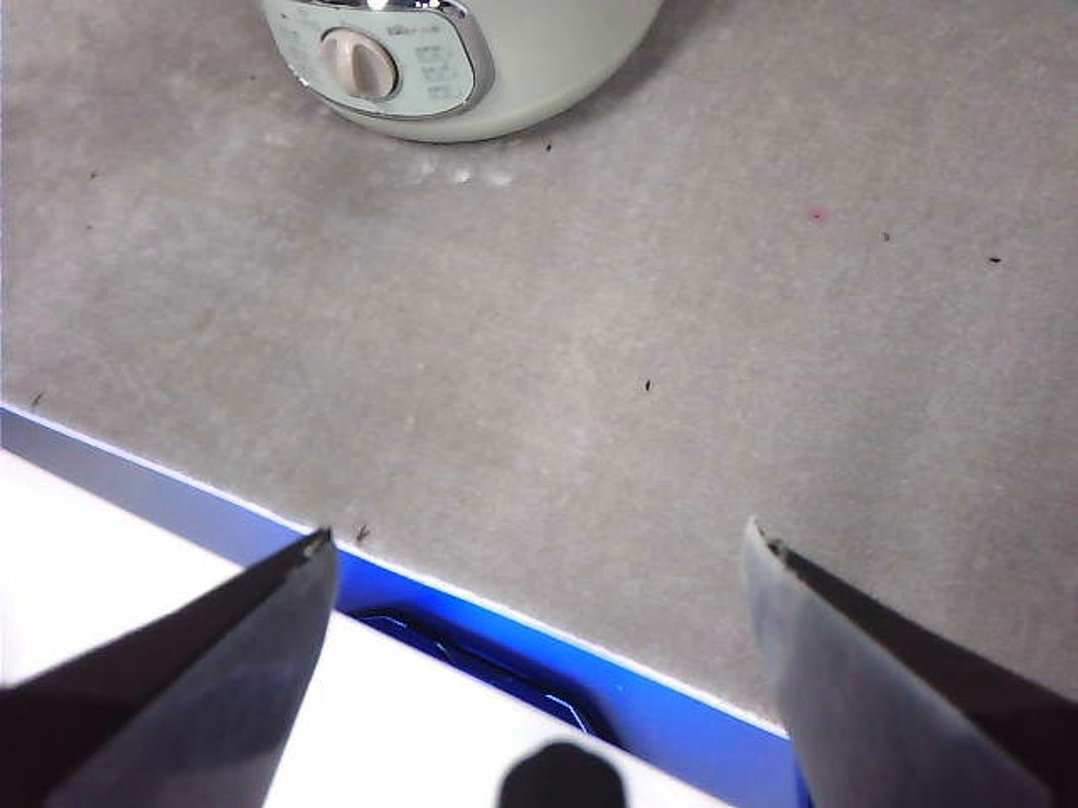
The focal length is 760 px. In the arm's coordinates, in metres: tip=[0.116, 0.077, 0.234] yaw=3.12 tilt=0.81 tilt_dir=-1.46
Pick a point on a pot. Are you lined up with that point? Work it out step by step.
Pot: pixel (464, 58)
Where the gripper would land if lowered vertically: (615, 669)
Gap right in the picture ~ -0.062 m
Gap up in the picture ~ 0.277 m
Picture right, in the arm's axes = (cos(yaw), sin(yaw)) = (cos(3.12), sin(3.12)) = (-1.000, 0.022)
Picture up, in the arm's axes = (-sin(yaw), cos(yaw)) = (-0.022, -1.000)
Move = gap right * picture right + gap up * picture up = -0.062 * (-1.000, 0.022) + 0.277 * (-0.022, -1.000) = (0.056, -0.278) m
New position = tip + move = (0.116, 0.077) + (0.056, -0.278) = (0.172, -0.201) m
Distance to move = sqrt(0.056**2 + (-0.278)**2) = 0.284 m
Lined up (within 0.02 m)? 0.284 >= 0.02, so no
